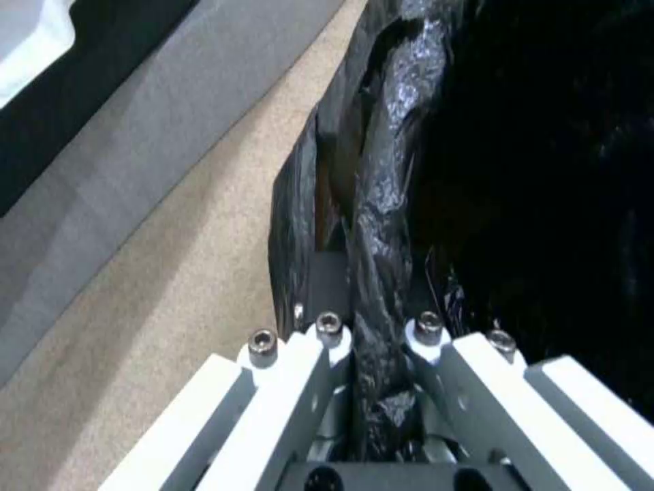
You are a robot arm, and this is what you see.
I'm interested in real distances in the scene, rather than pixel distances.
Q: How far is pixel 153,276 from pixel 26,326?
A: approx 16.2 cm
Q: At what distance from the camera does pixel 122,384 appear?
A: 43.9 cm or so.
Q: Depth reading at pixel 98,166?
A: The camera is 45.0 cm from pixel 98,166.
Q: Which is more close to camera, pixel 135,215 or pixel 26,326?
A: That would be pixel 26,326.
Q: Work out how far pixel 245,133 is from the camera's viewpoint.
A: 63.5 cm.
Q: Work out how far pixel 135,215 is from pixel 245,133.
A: That's roughly 22.2 cm.
